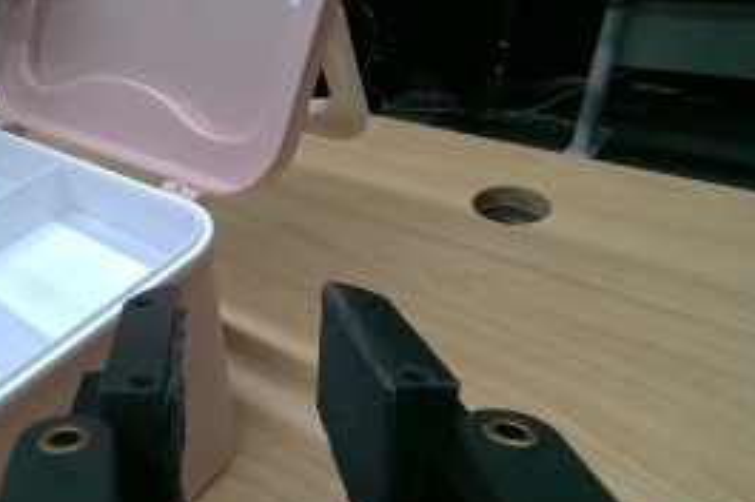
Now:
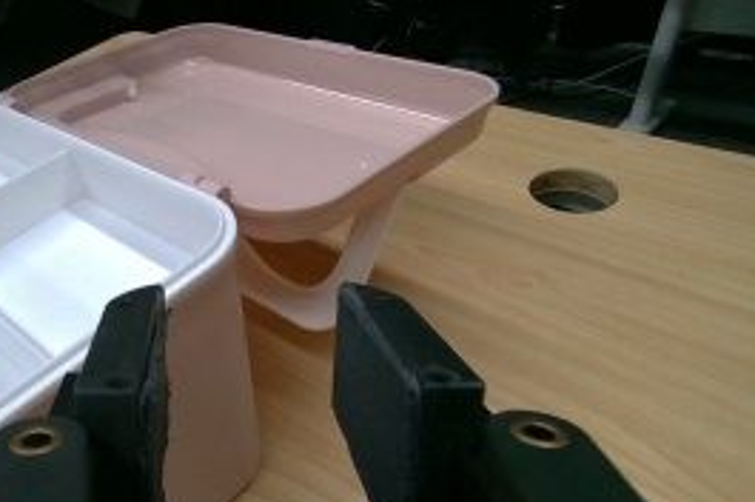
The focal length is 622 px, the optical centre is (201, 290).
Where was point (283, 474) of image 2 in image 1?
[256, 459]
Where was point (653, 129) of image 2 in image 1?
[594, 156]
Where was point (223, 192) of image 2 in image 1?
[200, 198]
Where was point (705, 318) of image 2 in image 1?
[624, 312]
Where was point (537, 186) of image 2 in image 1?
[479, 202]
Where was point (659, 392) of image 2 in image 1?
[586, 376]
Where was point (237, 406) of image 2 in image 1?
[214, 392]
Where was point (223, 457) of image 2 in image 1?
[202, 440]
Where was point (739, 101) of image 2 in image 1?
[669, 130]
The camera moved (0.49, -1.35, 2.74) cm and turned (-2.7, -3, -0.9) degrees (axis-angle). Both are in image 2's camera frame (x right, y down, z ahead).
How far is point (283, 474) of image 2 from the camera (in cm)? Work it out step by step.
Match in image 1: (256, 459)
Lens distortion: small
Without the rotation = (256, 459) rotated by (2.7, 3, 0.9) degrees = (286, 430)
Disparity in y = 430 - 474 = -44 px
Pixels from centre = 430 - 290 = 140 px
Depth = (focal length * move down - pixels from centre * move ahead) / disparity = (622 * (-1.35) - 140 * 2.74) / (-44) = (-839.7 - 383.6) / (-44) = -1223.3 / (-44) = 27.8 cm
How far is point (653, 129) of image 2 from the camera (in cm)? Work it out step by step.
Match in image 1: (594, 156)
Lens distortion: small
Without the rotation = (594, 156) rotated by (2.7, 3, 0.9) degrees = (648, 126)
Disparity in x = 648 - 653 = -5 px, too small to triangulate
Depth: about 155.8 cm
